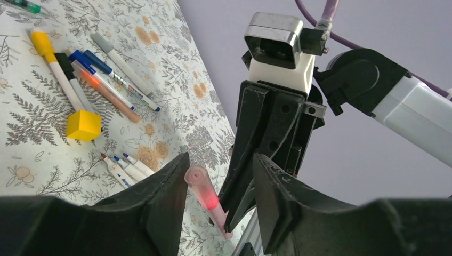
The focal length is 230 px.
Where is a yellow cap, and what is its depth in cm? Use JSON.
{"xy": [83, 130], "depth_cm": 24.7}
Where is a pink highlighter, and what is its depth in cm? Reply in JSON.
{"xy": [198, 181], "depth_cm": 13.2}
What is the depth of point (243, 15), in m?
0.65
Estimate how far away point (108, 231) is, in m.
0.05
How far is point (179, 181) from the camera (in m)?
0.11
